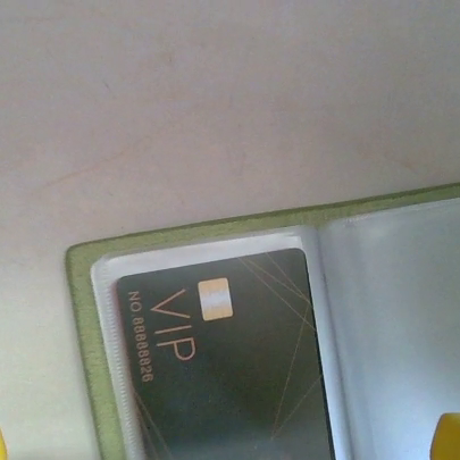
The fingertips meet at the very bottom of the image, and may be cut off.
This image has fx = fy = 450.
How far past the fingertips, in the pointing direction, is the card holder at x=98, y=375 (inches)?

about 1.4 in

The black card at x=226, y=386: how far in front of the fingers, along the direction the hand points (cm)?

about 3.1 cm

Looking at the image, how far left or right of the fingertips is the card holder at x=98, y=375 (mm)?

left: 35 mm

